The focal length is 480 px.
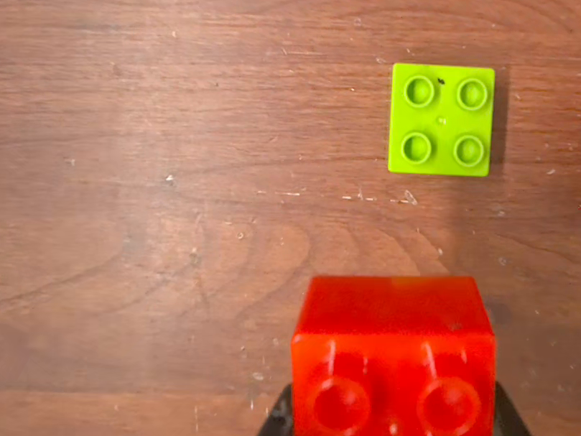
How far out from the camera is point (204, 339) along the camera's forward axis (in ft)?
0.632

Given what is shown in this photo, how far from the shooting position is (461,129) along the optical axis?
14.1cm

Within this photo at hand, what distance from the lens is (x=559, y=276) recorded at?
164 millimetres

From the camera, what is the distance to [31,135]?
0.606 ft

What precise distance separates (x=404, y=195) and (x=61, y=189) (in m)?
0.118

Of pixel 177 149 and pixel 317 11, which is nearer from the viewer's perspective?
pixel 317 11

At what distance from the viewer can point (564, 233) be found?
159mm

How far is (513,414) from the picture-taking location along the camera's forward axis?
0.085 meters

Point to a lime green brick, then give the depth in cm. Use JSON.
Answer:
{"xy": [439, 118], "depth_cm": 14.1}

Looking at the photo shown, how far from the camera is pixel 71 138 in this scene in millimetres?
182

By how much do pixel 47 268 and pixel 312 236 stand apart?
0.093 meters

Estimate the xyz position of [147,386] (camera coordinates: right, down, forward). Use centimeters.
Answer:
(-4.8, 5.4, 20.1)

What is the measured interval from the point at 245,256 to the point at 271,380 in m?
0.044

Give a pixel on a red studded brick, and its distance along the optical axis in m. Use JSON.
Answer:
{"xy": [393, 369], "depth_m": 0.077}

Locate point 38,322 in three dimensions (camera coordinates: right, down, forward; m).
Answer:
(-0.085, 0.032, 0.202)

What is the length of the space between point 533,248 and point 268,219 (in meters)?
0.095

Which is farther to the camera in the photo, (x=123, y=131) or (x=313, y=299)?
(x=123, y=131)

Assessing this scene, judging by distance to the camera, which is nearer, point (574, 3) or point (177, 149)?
point (574, 3)

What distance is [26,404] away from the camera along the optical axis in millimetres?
211
